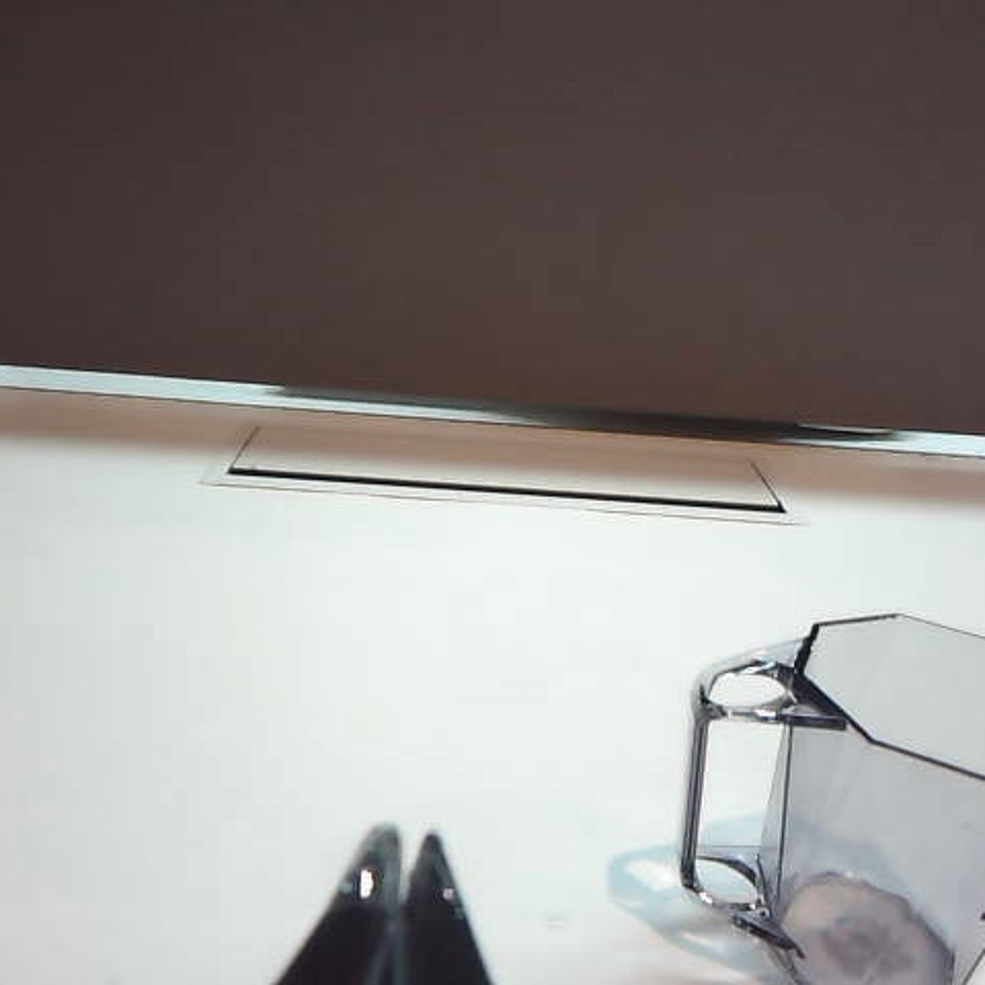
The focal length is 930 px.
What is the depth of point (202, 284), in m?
0.689
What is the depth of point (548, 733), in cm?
39.6
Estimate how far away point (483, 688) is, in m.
0.422
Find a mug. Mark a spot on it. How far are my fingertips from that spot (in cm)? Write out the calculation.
Where the fingertips would meet: pixel (408, 868), depth ≈ 9.5 cm
Mug: pixel (908, 871), depth ≈ 24.7 cm
Ahead = object depth - fingertip depth = 24.7 - 9.5 = 15.2 cm
Right of the fingertips ≈ 11.7 cm
Down from the fingertips ≈ 6.1 cm
Distance = √(ahead² + right² + down²) = √(15.2² + 11.7² + 6.1²) = 20.1 cm
